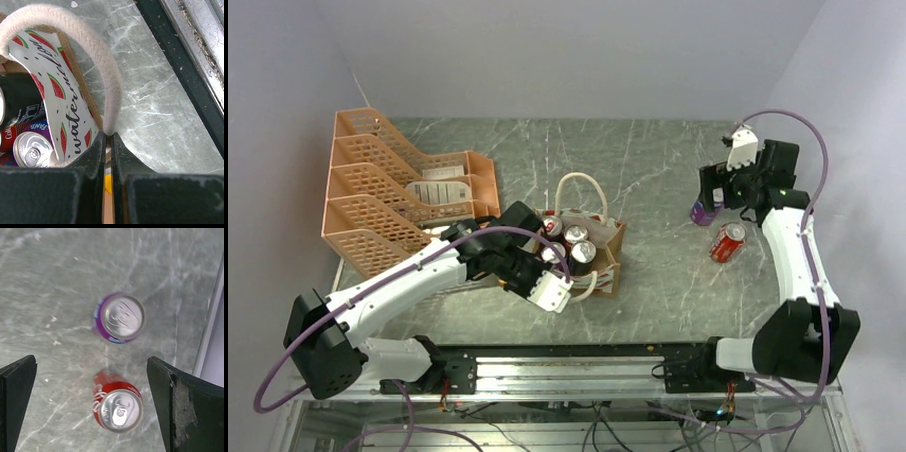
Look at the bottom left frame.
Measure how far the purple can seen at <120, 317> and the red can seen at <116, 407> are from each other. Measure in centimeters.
10.6cm
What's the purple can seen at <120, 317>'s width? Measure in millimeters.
61mm
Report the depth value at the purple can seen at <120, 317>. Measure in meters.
0.223m
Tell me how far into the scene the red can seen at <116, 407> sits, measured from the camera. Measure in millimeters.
221mm
